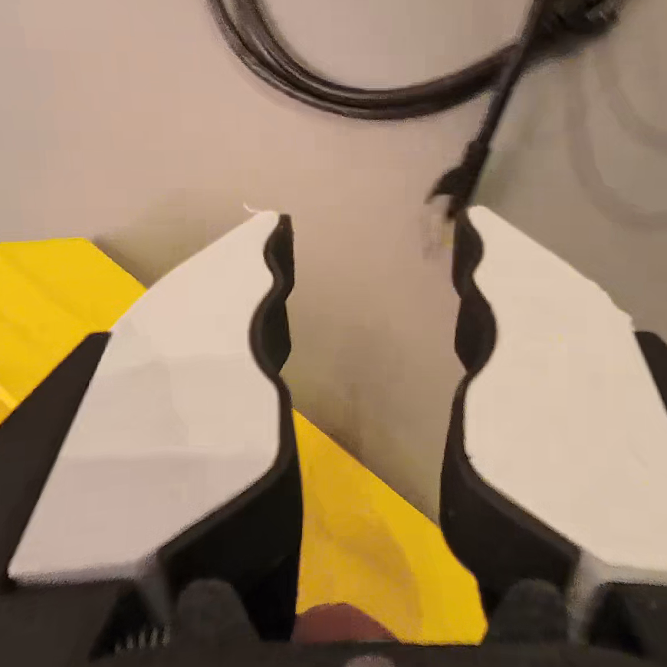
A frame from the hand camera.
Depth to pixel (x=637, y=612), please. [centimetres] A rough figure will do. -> 6
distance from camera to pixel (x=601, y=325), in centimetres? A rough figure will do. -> 9
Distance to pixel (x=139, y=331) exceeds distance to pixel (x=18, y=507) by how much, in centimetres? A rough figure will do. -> 2
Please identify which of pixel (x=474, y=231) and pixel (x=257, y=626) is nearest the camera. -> pixel (x=474, y=231)
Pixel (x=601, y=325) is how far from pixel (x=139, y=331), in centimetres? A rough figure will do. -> 7
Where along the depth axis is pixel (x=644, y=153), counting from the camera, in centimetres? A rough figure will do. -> 19
